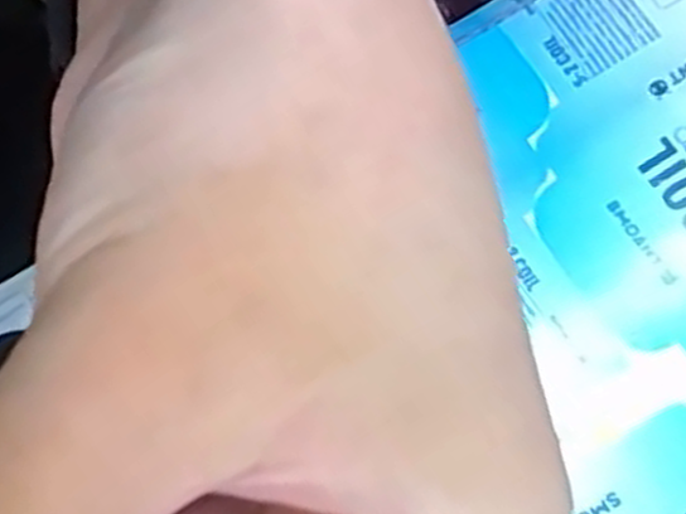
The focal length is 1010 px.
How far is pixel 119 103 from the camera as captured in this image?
9.3cm

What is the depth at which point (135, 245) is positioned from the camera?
8.7 cm

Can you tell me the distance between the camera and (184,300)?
8.3 cm

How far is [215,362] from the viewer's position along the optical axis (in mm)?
83

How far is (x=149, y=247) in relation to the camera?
86 mm

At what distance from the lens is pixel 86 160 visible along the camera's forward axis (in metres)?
0.09
